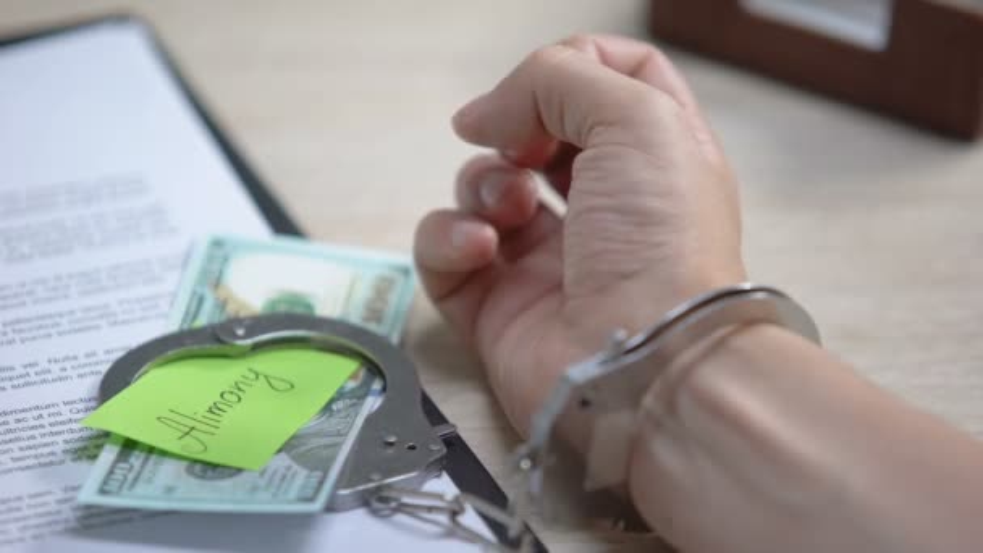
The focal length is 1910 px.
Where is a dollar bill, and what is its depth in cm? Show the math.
Location: (251, 295)
Endpoints: (173, 508), (351, 249)
Size in the image = √((351 − 173)² + (508 − 249)²) = 314 px
Actual size ≈ 10.1 cm
Depth = focal length × actual size / size in the image = 1910 × 10.1 / 314 = 61.4 cm
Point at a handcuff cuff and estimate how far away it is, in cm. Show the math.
Location: (624, 393)
Endpoints: (527, 490), (767, 287)
Size in the image = √((767 − 527)² + (490 − 287)²) = 314 px
Actual size ≈ 8.5 cm
Depth = focal length × actual size / size in the image = 1910 × 8.5 / 314 = 51.7 cm
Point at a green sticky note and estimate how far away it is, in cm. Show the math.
Location: (225, 403)
Endpoints: (83, 422), (351, 374)
Size in the image = √((351 − 83)² + (422 − 374)²) = 272 px
Actual size ≈ 7.9 cm
Depth = focal length × actual size / size in the image = 1910 × 7.9 / 272 = 55.5 cm
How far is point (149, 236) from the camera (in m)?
0.659
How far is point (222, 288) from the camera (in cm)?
62.6
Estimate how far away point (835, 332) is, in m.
0.633
